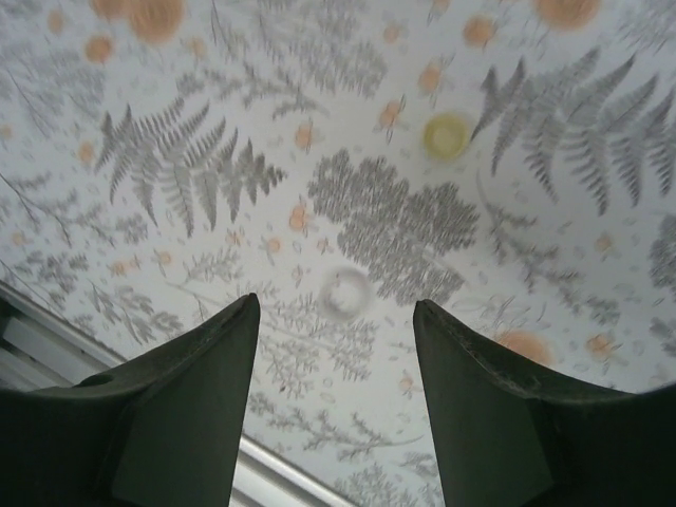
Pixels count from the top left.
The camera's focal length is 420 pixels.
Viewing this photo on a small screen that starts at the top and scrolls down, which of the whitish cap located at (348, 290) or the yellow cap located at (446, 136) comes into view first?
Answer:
the yellow cap
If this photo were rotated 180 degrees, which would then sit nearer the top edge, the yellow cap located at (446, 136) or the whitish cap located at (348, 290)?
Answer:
the whitish cap
